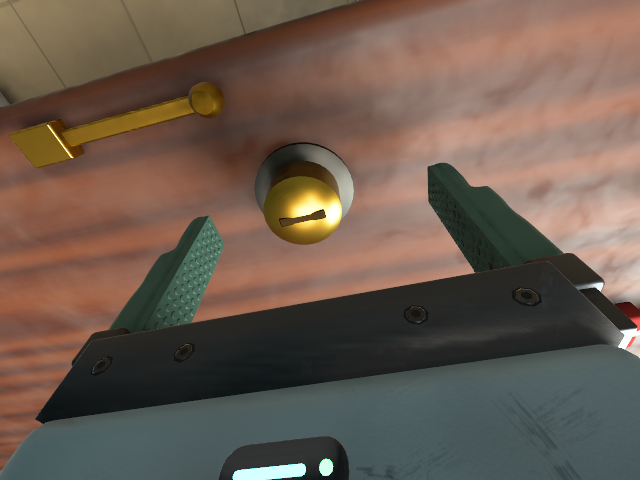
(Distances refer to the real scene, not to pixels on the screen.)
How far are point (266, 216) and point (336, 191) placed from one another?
0.149ft

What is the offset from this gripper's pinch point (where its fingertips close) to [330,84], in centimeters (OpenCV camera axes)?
(0.7, -7.2, 1.6)

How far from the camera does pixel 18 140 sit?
0.565 feet

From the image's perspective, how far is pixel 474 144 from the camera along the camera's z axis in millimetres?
188

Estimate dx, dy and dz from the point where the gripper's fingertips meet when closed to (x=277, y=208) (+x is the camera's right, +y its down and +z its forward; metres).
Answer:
(-0.024, -0.002, 0.020)

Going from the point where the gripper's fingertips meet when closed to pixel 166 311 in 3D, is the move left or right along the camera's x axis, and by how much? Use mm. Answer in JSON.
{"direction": "left", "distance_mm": 55}

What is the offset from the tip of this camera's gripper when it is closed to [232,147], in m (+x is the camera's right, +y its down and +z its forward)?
(-0.055, -0.043, 0.036)

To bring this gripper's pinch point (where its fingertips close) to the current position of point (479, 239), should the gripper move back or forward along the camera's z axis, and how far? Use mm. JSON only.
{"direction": "back", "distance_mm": 56}

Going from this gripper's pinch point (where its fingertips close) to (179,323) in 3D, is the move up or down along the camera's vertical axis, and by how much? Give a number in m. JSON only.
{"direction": "down", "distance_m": 0.048}

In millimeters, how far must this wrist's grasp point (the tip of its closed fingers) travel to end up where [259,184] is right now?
64

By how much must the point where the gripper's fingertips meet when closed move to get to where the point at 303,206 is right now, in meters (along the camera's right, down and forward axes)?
(-0.008, -0.003, 0.018)

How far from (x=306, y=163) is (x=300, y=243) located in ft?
0.167

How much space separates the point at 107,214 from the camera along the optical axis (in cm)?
21.5

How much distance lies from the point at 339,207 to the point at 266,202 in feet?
0.144

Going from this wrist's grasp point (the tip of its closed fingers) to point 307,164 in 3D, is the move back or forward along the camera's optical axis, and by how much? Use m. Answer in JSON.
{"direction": "forward", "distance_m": 0.030}

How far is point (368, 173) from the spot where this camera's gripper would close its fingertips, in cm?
6.4

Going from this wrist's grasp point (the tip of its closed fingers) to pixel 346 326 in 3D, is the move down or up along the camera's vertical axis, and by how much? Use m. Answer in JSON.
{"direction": "down", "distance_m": 0.034}

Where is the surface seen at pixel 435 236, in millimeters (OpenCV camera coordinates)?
(90, -3, 229)

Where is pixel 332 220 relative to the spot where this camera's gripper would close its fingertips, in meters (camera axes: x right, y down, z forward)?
(0.009, 0.005, 0.026)

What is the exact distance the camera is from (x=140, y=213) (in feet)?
0.704
